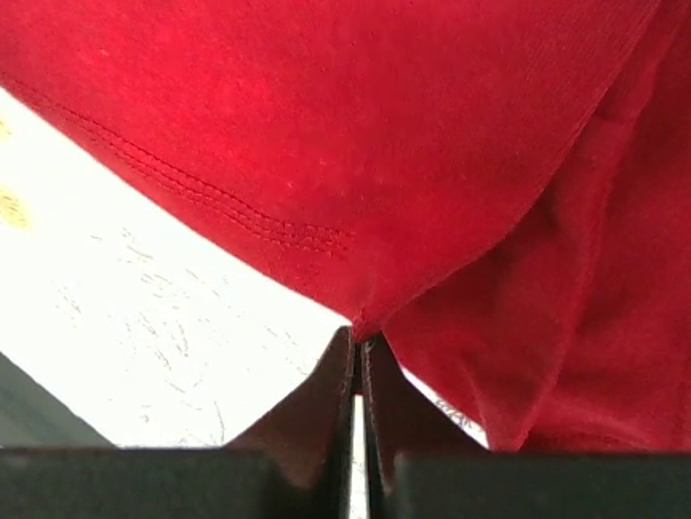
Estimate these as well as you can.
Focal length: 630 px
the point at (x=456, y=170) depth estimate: 13 cm
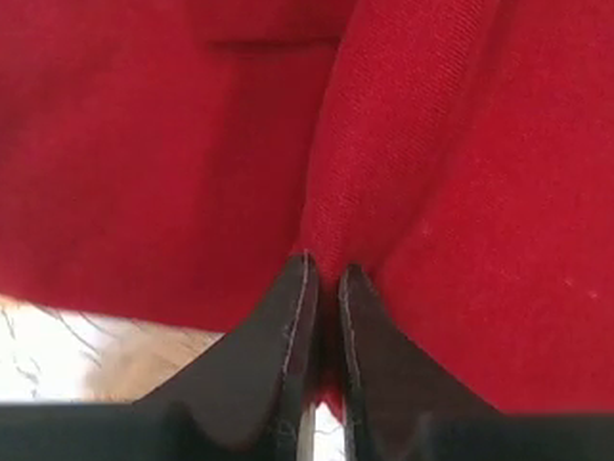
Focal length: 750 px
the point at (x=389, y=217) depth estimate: 15 cm
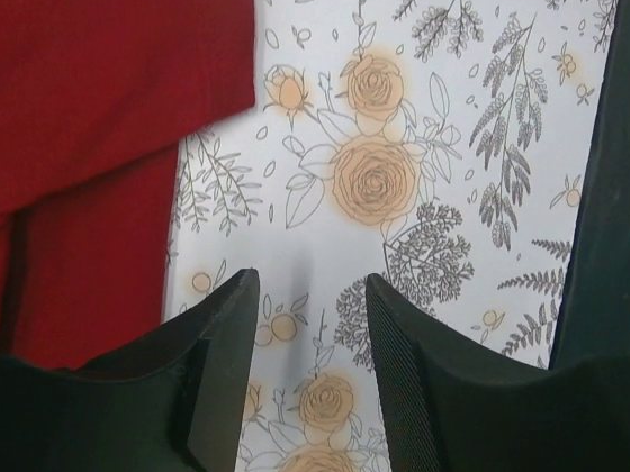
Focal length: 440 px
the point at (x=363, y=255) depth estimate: 20 cm
